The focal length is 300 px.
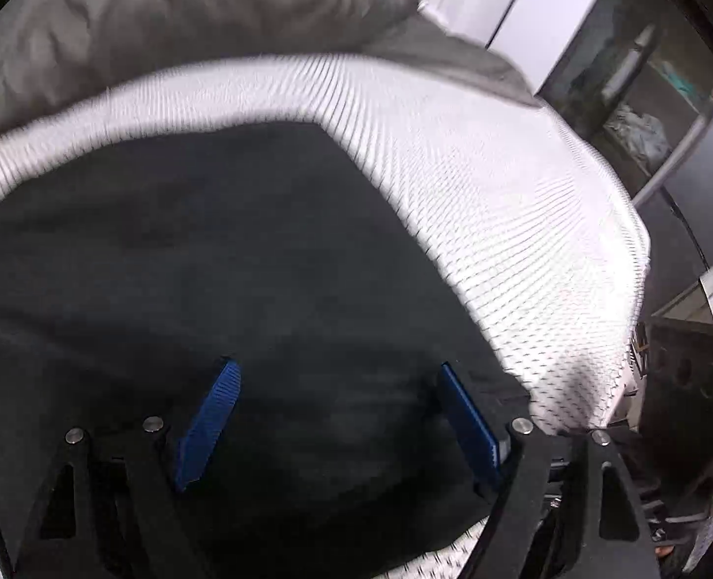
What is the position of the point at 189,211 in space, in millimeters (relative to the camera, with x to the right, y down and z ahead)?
(-94, -44, 149)

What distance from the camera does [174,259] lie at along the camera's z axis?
0.13 metres

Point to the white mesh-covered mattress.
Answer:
(503, 204)

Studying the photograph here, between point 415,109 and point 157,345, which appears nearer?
point 157,345

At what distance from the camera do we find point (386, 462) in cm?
11.8

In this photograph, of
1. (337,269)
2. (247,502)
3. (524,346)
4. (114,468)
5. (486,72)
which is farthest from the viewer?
(486,72)

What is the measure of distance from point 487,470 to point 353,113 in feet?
1.14

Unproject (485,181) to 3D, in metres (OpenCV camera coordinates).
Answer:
(0.149, -0.123, 0.309)

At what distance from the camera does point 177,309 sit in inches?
4.70

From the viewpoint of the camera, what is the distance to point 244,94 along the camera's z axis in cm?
27.1

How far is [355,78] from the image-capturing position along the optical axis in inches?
14.46

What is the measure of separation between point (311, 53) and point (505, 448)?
1.679ft

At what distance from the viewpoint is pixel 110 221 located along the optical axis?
0.13 meters

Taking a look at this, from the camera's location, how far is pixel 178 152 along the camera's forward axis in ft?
0.58

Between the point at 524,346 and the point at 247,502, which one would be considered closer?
the point at 247,502

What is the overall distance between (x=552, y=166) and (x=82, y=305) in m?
0.61

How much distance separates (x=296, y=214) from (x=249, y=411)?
0.357 feet

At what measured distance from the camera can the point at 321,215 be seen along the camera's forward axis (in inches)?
6.77
